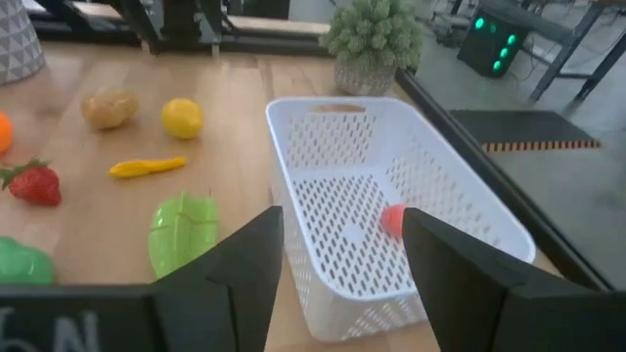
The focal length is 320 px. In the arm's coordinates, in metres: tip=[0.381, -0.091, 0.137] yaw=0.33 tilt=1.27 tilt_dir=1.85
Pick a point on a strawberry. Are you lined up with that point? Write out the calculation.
Strawberry: at (35, 183)
Where the gripper would land if lowered straight down: below the image
Offset right in the image ~ -0.218 m
Offset up in the image ~ 0.120 m
Image right, in the arm's axes = (cos(yaw), sin(yaw)) = (cos(0.33), sin(0.33)) = (0.946, 0.324)
Image up, in the arm's axes = (-sin(yaw), cos(yaw)) = (-0.324, 0.946)
Move = offset right * image right + offset up * image up = -0.218 * (0.946, 0.324) + 0.120 * (-0.324, 0.946) = (-0.245, 0.043) m
Goal = tip + move = (0.381, -0.091) + (-0.245, 0.043) = (0.136, -0.048) m
Length of the move = sqrt((-0.245)**2 + 0.043**2) = 0.249 m
Lined up (within 0.02 m)? 0.249 >= 0.02, so no
